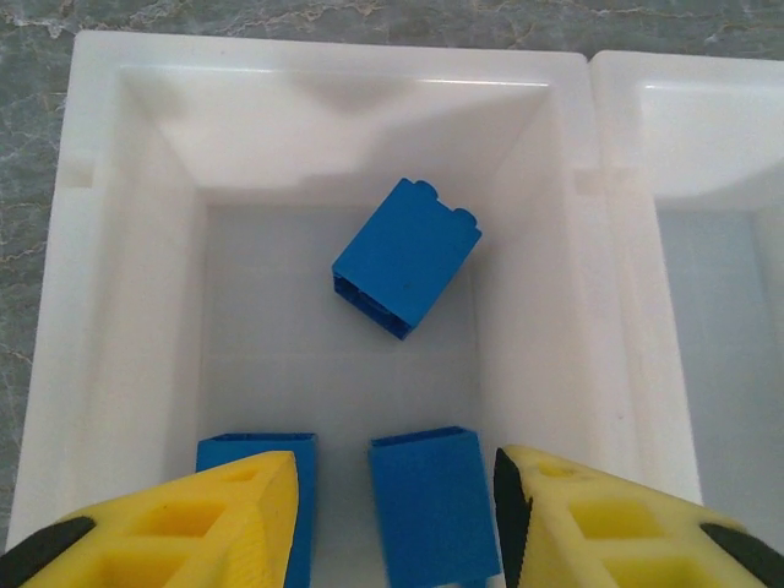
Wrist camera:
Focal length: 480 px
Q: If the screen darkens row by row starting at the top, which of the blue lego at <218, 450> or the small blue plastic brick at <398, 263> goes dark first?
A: the small blue plastic brick
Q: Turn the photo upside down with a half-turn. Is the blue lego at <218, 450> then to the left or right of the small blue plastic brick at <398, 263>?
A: right
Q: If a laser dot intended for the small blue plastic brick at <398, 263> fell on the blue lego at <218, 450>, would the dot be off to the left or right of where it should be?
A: left
